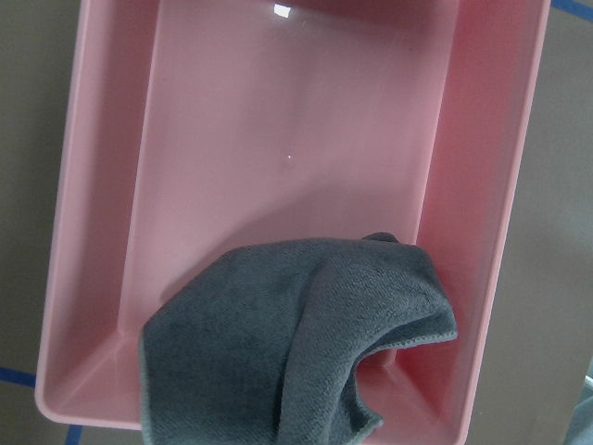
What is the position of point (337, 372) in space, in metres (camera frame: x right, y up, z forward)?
(0.020, -0.077, 0.217)

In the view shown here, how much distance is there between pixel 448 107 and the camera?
0.32 m

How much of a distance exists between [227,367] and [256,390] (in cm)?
2.1

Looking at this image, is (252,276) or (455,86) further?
(455,86)

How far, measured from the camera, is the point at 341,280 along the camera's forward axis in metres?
0.24

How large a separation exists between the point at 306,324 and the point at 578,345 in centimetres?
27.3

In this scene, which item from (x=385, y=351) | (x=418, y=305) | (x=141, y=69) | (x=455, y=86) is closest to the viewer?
(x=418, y=305)

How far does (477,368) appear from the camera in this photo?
0.813 ft

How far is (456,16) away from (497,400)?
12.35 inches

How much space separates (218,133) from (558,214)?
28.2 cm

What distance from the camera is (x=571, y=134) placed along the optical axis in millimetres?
347

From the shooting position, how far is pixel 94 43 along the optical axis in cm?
22.1

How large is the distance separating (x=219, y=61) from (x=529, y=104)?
208 millimetres

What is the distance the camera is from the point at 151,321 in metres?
0.27

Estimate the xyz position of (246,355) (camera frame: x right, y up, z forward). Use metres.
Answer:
(-0.030, -0.078, 0.250)

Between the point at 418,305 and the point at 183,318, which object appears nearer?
the point at 418,305

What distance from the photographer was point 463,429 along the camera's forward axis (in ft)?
0.82

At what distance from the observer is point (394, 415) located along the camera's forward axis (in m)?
0.27

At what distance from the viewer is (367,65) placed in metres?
0.33

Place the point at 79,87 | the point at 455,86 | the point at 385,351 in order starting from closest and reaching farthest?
the point at 79,87, the point at 455,86, the point at 385,351

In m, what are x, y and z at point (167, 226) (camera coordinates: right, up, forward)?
(-0.097, -0.004, 0.320)

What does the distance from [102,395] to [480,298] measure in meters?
0.23
